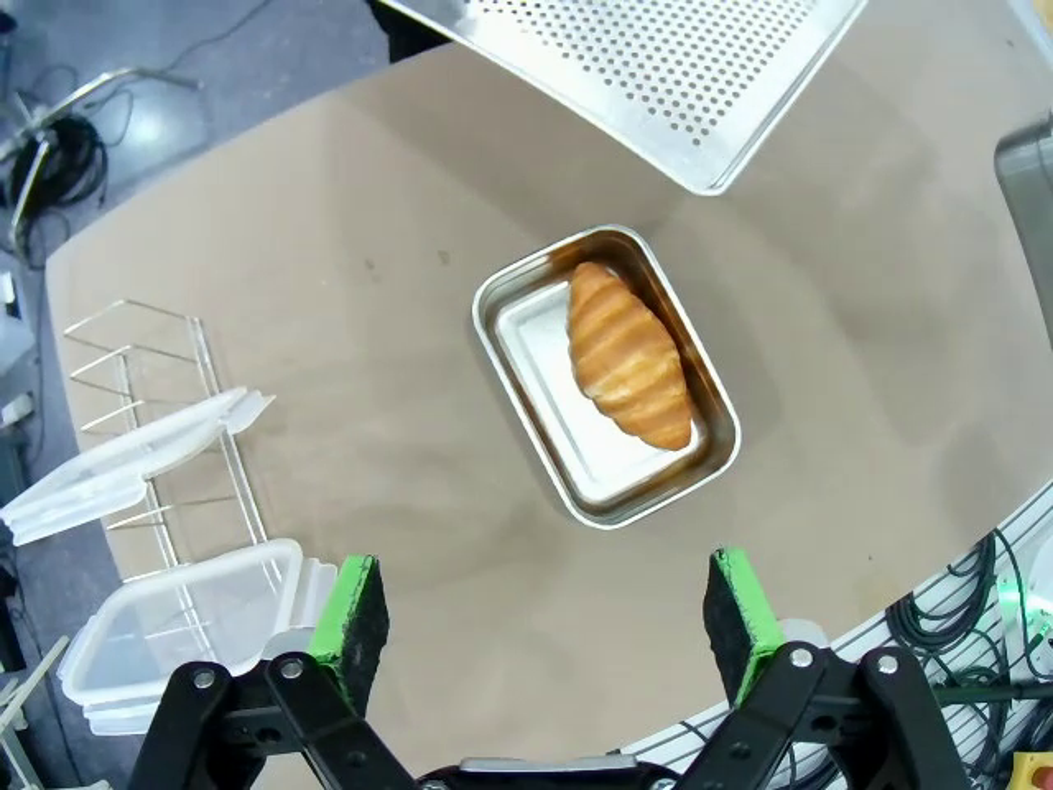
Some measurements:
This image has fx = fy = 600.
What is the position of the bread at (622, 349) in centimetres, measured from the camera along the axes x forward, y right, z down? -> (39.0, 6.3, -3.0)
